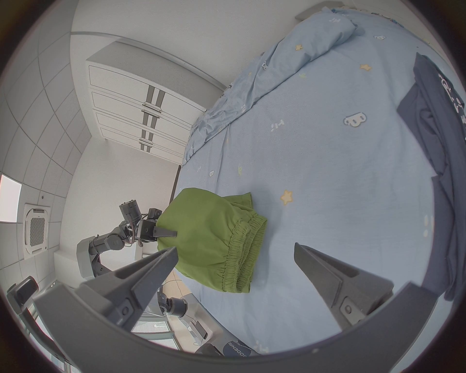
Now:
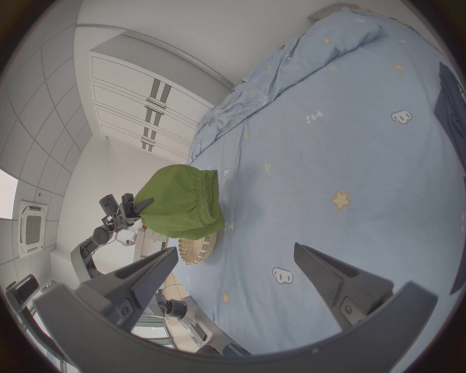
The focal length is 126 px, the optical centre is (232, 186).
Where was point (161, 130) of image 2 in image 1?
[157, 132]
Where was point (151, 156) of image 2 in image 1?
[149, 157]
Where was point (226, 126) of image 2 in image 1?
[213, 131]
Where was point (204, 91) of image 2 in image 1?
[196, 95]
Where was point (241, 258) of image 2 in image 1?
hidden
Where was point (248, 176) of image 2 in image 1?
[226, 177]
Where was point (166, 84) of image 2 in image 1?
[160, 90]
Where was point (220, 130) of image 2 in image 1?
[209, 134]
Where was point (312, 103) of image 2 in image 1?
[278, 112]
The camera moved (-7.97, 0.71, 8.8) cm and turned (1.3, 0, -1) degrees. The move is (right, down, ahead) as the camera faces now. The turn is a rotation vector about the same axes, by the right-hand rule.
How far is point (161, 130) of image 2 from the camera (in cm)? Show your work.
Same point in image 1: (157, 132)
Lens distortion: too large to triangulate
Depth ≈ 148.8 cm
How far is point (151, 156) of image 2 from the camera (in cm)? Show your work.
Same point in image 1: (149, 157)
Lens distortion: too large to triangulate
Depth ≈ 214.7 cm
